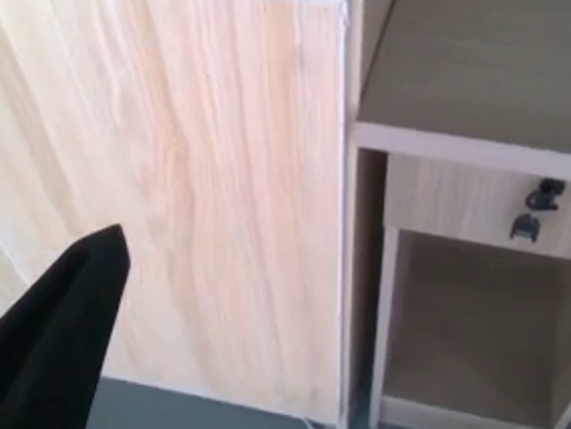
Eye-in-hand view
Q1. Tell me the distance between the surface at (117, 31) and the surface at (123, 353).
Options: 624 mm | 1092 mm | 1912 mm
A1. 624 mm

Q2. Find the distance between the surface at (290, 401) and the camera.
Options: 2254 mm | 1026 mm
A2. 1026 mm

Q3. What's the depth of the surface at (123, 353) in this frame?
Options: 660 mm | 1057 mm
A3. 1057 mm

